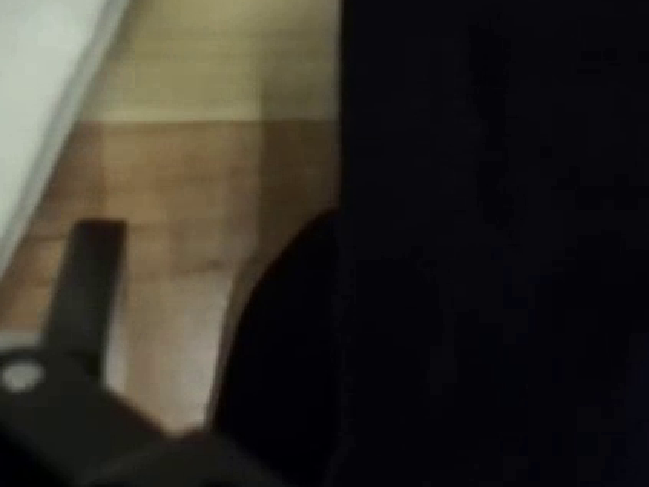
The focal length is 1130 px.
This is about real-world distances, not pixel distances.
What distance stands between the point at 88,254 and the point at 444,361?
0.059m

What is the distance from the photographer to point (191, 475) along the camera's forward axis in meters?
0.093

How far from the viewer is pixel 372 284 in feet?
0.552

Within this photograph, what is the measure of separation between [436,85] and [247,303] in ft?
0.145

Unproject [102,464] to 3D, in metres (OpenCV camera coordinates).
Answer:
(-0.019, 0.019, 0.096)

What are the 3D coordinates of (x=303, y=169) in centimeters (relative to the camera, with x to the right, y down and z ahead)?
(-0.3, -1.1, 17.2)

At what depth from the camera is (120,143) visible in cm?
16.3

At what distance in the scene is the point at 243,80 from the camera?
164mm

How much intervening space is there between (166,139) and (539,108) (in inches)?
2.22

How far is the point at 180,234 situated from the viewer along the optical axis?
16.9 cm

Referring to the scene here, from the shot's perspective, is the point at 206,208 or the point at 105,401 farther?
the point at 206,208

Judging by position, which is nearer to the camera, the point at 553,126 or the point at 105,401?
the point at 105,401

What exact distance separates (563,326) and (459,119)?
3.6cm

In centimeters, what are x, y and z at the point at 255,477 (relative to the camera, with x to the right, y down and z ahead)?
(-0.6, 1.9, 9.4)

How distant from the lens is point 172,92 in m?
0.163

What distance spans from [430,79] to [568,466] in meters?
0.063

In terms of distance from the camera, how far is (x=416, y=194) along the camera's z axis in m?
0.168

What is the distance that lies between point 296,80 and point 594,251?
0.052 meters

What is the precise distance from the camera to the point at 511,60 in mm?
170

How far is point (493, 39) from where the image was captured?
0.552 ft
